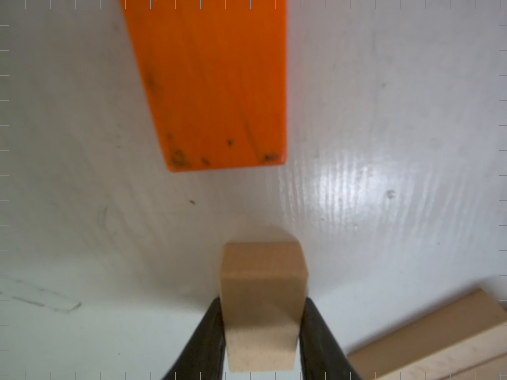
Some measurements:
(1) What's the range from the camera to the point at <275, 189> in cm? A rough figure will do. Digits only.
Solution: 7
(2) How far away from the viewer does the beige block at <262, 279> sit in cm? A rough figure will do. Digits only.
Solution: 7
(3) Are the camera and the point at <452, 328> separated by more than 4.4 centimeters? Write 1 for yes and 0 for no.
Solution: 1
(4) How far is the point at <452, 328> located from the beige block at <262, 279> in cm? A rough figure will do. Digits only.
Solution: 9
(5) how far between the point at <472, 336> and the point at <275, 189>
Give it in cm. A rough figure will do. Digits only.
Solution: 10
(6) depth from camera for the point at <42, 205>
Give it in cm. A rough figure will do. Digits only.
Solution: 7
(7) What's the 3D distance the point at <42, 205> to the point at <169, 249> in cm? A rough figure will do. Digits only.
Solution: 4
